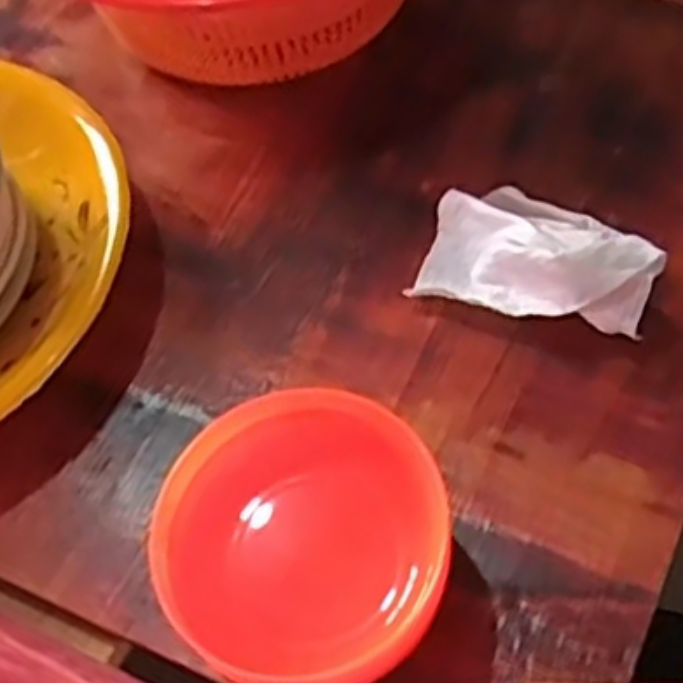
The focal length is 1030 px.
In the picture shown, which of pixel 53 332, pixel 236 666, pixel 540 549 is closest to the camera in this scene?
pixel 236 666

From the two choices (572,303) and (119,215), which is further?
(119,215)

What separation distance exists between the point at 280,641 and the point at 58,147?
11.36 inches

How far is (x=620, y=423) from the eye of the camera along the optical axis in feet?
1.47

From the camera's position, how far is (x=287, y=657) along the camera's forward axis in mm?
378

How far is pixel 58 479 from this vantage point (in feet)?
1.56

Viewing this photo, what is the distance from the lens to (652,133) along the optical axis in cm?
51.5

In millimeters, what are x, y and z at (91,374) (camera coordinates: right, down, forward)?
(-113, 14, 491)

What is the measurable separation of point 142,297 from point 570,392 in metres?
0.21

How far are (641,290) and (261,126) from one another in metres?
0.23

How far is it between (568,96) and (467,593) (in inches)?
10.49

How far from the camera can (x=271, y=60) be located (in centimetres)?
54.7

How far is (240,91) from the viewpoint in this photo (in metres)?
0.57

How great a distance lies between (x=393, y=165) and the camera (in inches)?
21.02

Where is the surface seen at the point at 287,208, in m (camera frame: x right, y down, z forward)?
(-0.027, -0.069, 0.532)

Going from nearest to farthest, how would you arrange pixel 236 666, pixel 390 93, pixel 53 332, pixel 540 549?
1. pixel 236 666
2. pixel 540 549
3. pixel 53 332
4. pixel 390 93

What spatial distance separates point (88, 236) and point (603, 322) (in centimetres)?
24.7

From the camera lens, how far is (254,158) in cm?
55.1

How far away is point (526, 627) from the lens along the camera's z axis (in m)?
0.42

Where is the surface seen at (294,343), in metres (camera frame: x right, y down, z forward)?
(-0.021, 0.000, 0.491)

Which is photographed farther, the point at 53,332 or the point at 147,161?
the point at 147,161

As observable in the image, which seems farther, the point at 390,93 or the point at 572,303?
the point at 390,93

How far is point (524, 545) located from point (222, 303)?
0.606 ft
